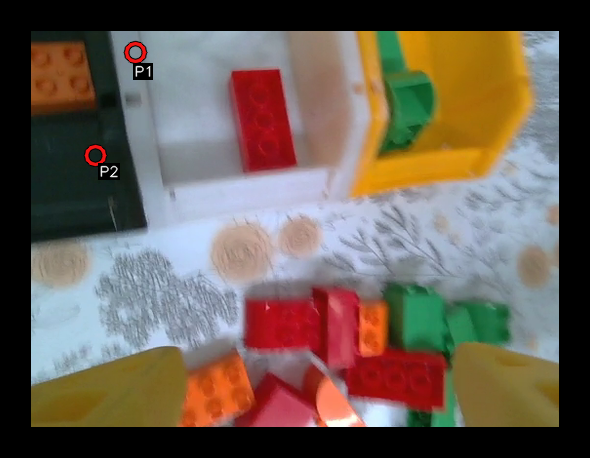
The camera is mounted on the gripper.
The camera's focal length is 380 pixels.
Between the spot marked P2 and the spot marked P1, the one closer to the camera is the spot marked P1.
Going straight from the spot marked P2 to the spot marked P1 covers 82 millimeters.
